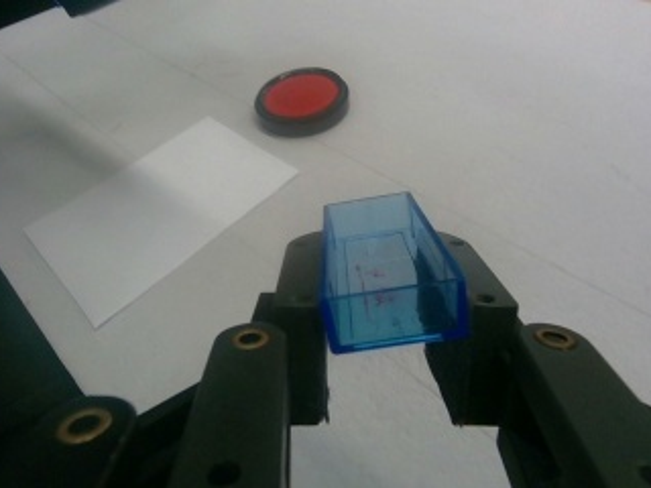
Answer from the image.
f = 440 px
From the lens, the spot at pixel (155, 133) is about 33.6 centimetres away.
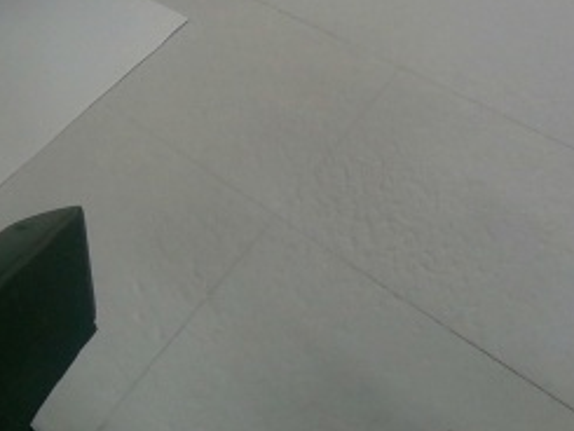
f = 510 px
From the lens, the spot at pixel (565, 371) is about 16.4 centimetres away.
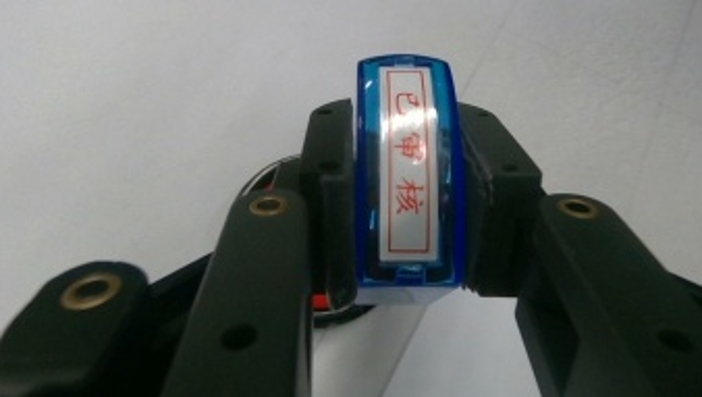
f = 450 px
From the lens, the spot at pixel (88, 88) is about 20.5 centimetres away.
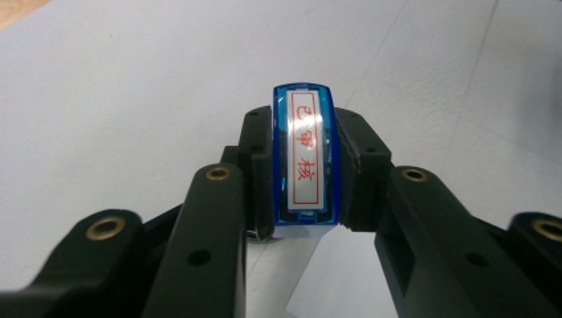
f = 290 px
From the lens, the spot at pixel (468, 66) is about 28.4 centimetres away.
